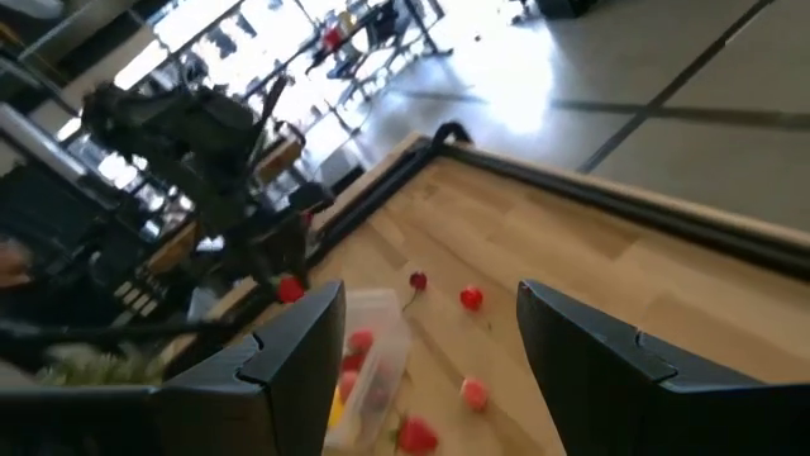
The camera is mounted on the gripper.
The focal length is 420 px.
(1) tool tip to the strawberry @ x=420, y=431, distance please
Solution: Approx. 303 millimetres.
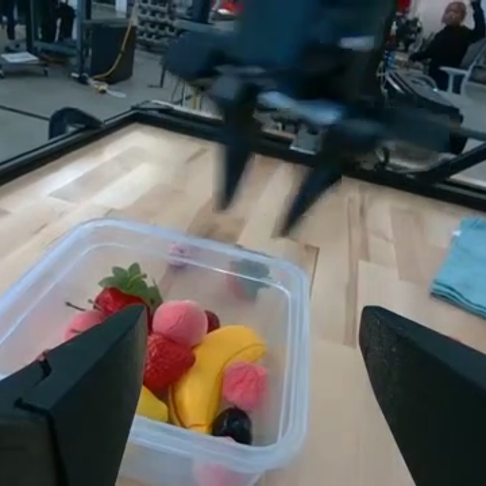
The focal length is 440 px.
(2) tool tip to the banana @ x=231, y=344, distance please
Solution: Approx. 205 millimetres.
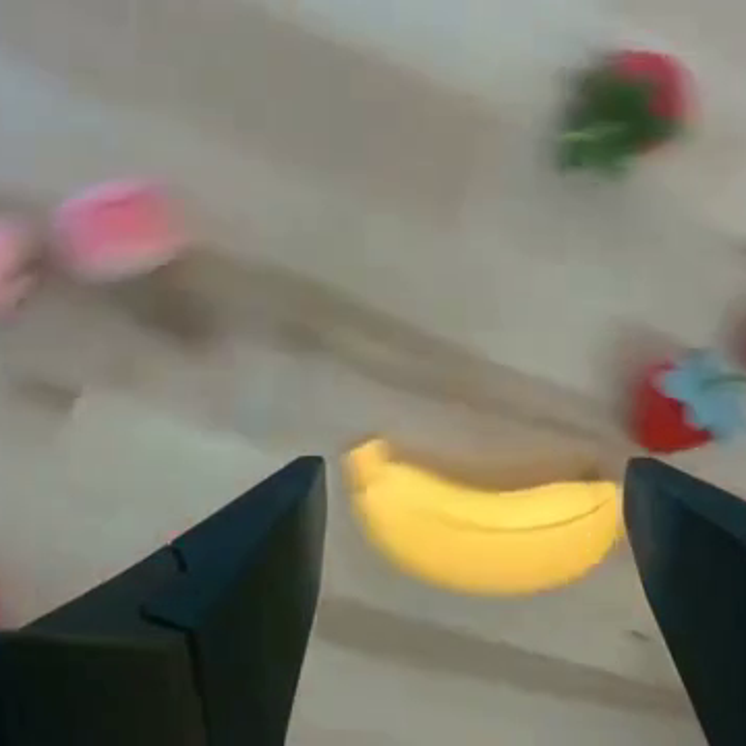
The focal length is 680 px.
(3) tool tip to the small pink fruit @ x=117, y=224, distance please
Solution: Approx. 137 millimetres.
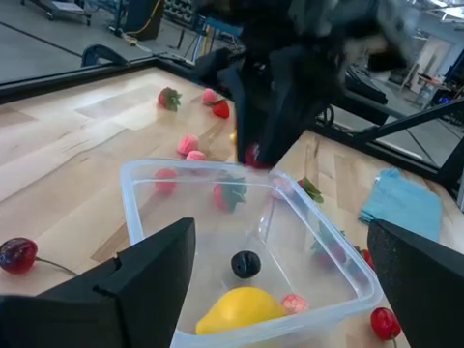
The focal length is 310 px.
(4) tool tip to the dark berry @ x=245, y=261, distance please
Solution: Approx. 189 millimetres.
